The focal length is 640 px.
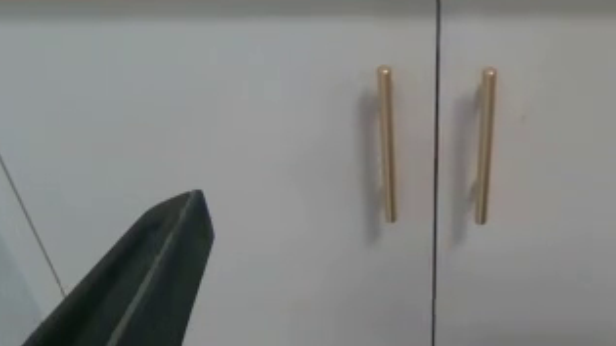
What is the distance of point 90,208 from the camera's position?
0.582 metres

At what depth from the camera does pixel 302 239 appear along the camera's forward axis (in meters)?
0.572

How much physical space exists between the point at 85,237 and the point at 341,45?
0.981 feet

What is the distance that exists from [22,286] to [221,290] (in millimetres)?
188

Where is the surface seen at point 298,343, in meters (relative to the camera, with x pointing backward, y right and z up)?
(-0.656, -0.010, -0.175)

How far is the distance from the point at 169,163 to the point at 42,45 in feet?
0.394

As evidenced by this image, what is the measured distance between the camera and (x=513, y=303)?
0.587 metres

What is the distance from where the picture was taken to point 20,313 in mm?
642

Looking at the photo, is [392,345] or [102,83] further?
[392,345]

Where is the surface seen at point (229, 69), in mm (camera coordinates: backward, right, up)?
(-485, -54, 73)

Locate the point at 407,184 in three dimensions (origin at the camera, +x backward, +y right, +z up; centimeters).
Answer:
(-52.3, 8.2, -1.0)

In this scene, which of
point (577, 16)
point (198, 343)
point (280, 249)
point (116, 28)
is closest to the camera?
point (577, 16)

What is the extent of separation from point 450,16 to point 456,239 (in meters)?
0.201

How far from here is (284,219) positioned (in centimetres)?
56.2

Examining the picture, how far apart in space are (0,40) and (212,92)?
5.85 inches

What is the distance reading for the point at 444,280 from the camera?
0.580 metres

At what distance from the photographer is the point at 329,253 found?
0.577m

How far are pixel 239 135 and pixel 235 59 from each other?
6.4 centimetres

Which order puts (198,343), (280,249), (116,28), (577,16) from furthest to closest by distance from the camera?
(198,343) > (280,249) > (116,28) > (577,16)

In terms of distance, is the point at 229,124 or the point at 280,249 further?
the point at 280,249

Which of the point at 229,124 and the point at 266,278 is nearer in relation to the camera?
the point at 229,124

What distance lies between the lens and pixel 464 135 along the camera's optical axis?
0.490m

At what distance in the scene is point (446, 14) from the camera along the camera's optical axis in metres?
0.437
